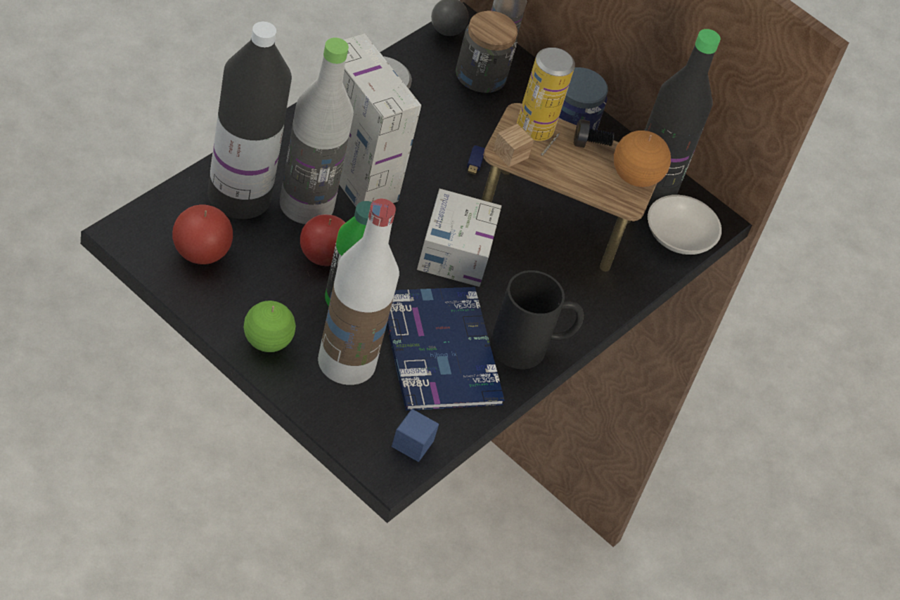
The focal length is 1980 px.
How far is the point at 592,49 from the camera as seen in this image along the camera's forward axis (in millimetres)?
2924

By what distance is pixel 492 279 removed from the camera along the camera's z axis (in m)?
2.71

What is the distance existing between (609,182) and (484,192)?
0.18 m

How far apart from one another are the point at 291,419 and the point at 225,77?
1.460 ft

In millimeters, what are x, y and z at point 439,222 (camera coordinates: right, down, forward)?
(-14, -105, 2674)

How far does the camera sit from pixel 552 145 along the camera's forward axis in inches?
107.12

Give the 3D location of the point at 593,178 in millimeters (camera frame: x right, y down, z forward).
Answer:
(196, -166, 2695)

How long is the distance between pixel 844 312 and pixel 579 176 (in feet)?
4.77

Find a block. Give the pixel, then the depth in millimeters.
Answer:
(415,435), 2471 millimeters

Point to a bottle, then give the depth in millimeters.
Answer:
(249, 126), 2560 millimeters

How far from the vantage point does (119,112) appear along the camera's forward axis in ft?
13.05

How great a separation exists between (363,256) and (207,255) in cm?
29.3

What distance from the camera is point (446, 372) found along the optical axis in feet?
8.47

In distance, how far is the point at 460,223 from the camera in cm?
268.0

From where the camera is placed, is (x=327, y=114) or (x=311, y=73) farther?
(x=311, y=73)

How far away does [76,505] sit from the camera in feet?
11.09

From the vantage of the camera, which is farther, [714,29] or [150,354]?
[150,354]

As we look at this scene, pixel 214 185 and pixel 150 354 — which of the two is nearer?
pixel 214 185

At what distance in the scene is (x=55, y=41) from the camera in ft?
13.35
